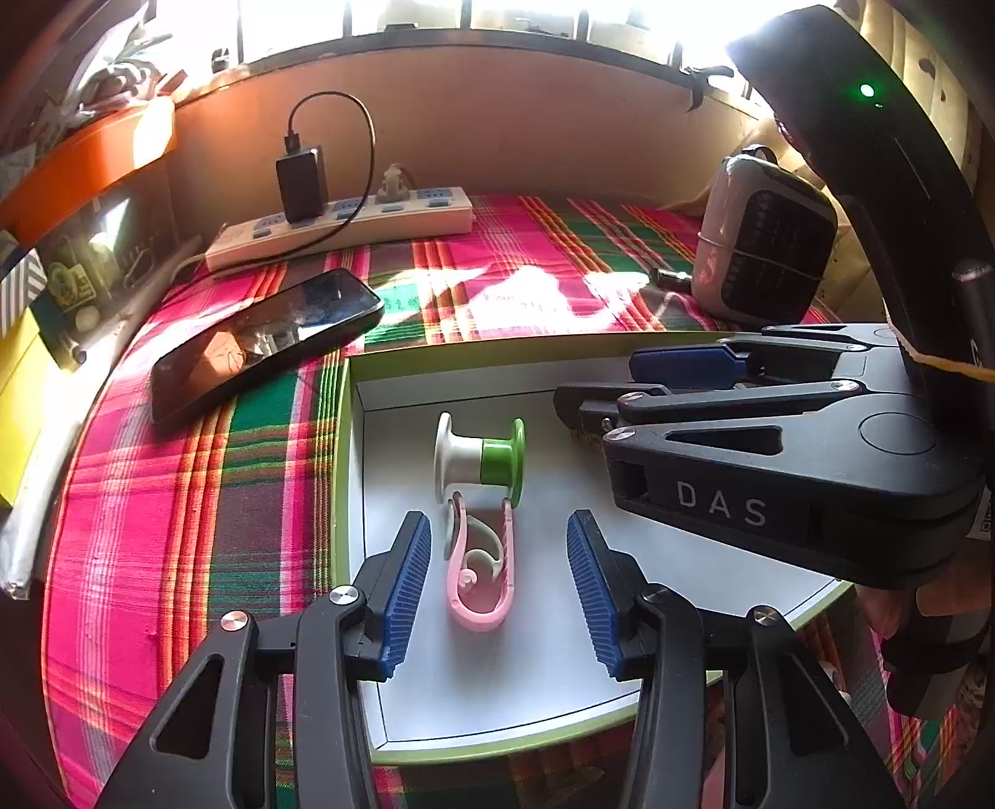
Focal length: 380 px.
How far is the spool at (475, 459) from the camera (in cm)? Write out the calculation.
True size ≈ 3.0 cm
Endpoints: (434, 457), (523, 462)
Size in pixels = sqrt((523 - 434)^2 + (462 - 457)^2) = 89 px
Distance = focal length * true size / size in pixels = 380 * 3.0 / 89 = 12.8 cm
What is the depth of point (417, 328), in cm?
21.9
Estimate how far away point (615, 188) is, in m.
0.433
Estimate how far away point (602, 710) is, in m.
0.100
